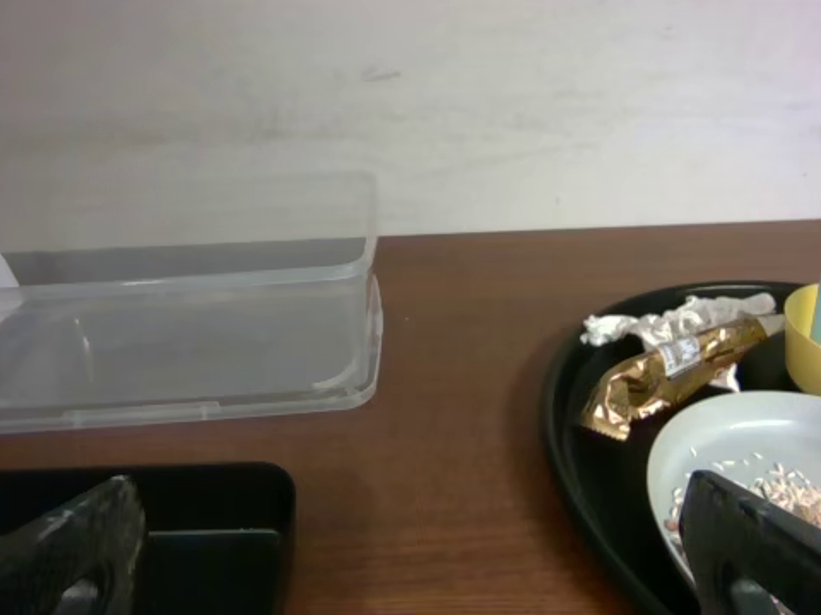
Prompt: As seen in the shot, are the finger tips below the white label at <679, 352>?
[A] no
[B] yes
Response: B

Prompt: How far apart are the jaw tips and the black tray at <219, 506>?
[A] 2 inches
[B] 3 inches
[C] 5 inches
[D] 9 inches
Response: D

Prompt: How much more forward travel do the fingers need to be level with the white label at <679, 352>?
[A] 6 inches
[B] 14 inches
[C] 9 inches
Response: C

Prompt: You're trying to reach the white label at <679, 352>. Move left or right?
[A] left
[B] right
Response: B

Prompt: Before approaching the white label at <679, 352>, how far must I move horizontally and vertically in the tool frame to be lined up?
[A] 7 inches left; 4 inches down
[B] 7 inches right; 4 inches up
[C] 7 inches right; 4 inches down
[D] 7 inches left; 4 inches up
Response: C

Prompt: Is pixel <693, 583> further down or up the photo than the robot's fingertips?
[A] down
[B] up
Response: A

